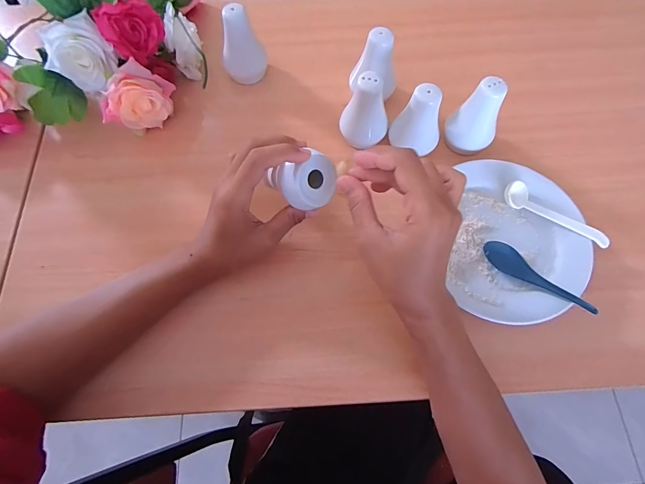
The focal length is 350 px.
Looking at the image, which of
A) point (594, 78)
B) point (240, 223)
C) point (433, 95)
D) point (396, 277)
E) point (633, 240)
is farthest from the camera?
point (594, 78)

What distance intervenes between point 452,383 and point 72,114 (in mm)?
433

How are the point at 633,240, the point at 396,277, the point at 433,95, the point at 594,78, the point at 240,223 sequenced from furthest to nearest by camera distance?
the point at 594,78 > the point at 633,240 > the point at 433,95 > the point at 240,223 > the point at 396,277

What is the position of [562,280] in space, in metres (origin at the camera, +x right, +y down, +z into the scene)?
(0.218, 0.035, 0.319)

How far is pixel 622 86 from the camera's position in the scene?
0.399 m

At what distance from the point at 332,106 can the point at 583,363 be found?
0.356 metres

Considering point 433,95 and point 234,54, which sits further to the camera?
point 234,54

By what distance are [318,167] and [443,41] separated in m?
0.283

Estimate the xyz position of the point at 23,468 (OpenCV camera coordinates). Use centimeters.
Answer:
(-20.8, 15.8, 24.4)

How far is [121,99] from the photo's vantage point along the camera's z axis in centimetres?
34.2

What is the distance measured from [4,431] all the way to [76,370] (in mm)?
71

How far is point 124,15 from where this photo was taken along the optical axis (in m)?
0.329

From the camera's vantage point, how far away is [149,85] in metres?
0.347

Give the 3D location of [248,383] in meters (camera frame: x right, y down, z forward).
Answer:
(-0.064, 0.122, 0.304)

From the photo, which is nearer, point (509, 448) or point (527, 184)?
point (509, 448)

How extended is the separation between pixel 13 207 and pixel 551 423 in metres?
1.200

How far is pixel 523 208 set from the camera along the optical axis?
346 millimetres

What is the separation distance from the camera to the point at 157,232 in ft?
1.213

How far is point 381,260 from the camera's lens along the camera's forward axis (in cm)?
24.2

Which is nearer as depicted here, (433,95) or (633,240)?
(433,95)

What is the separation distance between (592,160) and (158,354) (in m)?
0.483

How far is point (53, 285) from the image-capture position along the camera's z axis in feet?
1.104

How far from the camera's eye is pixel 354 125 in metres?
0.353
